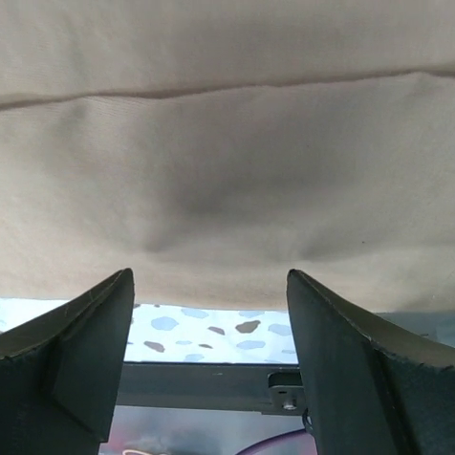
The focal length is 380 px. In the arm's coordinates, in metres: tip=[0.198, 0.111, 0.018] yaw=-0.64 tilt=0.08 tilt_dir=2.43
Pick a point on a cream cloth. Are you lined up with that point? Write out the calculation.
Cream cloth: at (49, 178)
Going straight down, the gripper lands at: (212, 248)
Error right in the picture ≈ -0.057 m
Error up in the picture ≈ 0.037 m
Picture right, in the arm's axes = (cos(yaw), sin(yaw)) = (cos(-0.64), sin(-0.64)) = (0.802, -0.597)
Picture up, in the arm's axes = (-sin(yaw), cos(yaw)) = (0.597, 0.802)
Move = error right * picture right + error up * picture up = -0.057 * (0.802, -0.597) + 0.037 * (0.597, 0.802) = (-0.024, 0.064) m
New position = tip + move = (0.198, 0.111) + (-0.024, 0.064) = (0.174, 0.175) m
Distance to move = sqrt((-0.024)^2 + 0.064^2) = 0.068 m
Lined up (within 0.02 m)? 0.068 >= 0.02, so no
